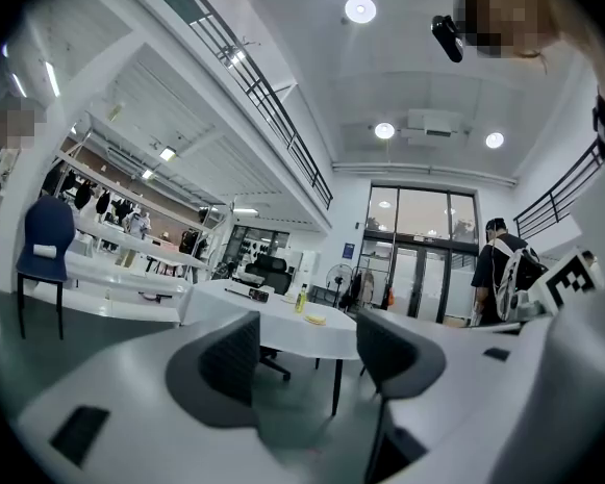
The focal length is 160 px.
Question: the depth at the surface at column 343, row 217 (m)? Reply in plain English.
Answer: It's roughly 4.80 m from the lens.

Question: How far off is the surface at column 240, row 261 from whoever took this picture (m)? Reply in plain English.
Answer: Depth: 5.84 m.

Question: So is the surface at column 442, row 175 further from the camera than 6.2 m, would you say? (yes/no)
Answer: no

